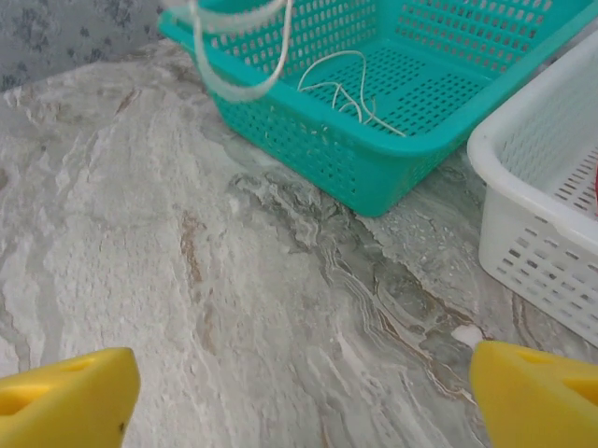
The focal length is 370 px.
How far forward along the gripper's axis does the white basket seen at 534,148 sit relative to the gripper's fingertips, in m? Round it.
0.19 m ahead.
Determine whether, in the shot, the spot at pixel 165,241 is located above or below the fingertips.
In the shot, the spot at pixel 165,241 is above the fingertips.
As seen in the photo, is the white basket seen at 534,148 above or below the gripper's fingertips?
In the photo, the white basket seen at 534,148 is above the gripper's fingertips.
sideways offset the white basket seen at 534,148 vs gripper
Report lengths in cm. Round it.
Just about 17 cm to the right.
